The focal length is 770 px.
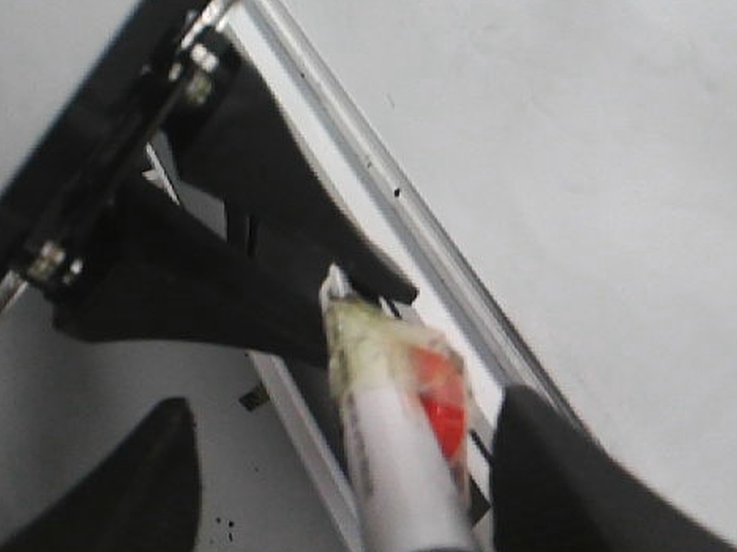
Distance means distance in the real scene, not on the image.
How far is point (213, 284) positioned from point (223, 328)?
11 millimetres

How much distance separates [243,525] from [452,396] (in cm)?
104.5

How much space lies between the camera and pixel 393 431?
4.19 inches

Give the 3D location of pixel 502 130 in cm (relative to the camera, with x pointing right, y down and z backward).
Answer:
(4.3, -4.7, -24.8)

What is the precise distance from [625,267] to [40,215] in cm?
15.9

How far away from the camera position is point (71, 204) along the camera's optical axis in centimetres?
12.9

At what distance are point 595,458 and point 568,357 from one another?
177mm

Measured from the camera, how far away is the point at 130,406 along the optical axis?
1.178 metres

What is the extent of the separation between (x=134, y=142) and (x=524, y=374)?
19.7 centimetres

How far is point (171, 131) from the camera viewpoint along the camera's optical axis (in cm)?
13.7

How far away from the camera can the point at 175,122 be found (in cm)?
13.6

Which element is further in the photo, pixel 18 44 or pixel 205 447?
pixel 205 447

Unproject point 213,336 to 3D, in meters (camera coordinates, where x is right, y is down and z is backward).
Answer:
(-0.032, 0.013, -0.162)

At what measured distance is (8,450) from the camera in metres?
1.117

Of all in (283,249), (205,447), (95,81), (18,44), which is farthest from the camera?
(205,447)

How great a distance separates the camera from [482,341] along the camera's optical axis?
12.59 inches

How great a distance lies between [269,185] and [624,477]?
0.088m

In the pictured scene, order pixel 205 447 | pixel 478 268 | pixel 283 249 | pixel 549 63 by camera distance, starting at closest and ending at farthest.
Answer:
pixel 283 249 < pixel 549 63 < pixel 478 268 < pixel 205 447

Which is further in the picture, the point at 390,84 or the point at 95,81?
the point at 390,84

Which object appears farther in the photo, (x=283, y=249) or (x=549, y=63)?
(x=549, y=63)

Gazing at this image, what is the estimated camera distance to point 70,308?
145mm

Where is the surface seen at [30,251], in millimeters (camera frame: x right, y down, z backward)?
(-59, -4, -135)

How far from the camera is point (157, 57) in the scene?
4.94 inches
